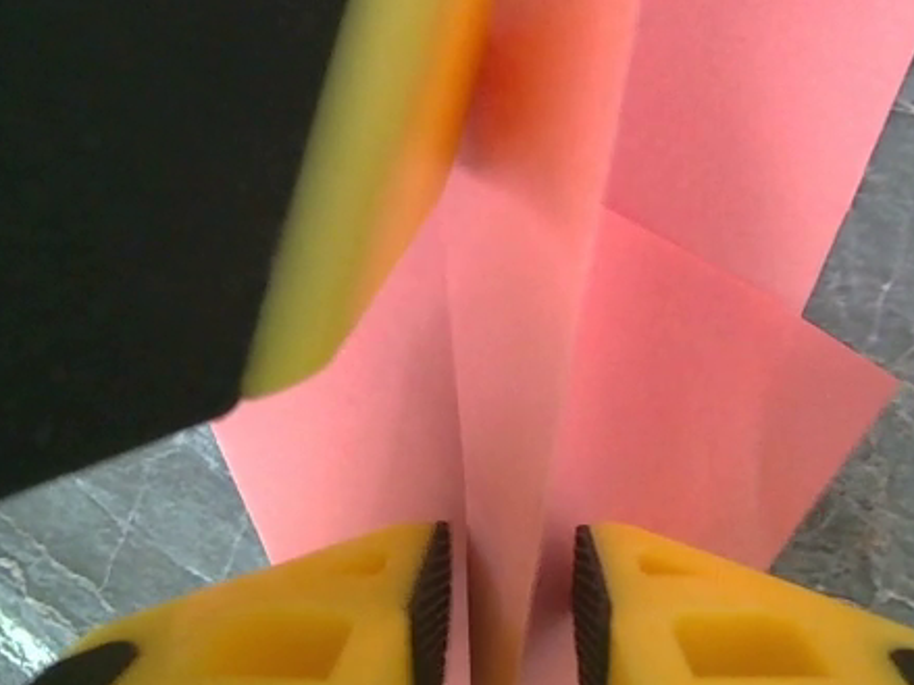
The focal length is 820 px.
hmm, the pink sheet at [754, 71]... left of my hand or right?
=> right
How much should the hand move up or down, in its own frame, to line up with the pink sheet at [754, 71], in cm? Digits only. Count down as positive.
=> -5.2
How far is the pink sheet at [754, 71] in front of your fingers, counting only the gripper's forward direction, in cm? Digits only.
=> 1.8
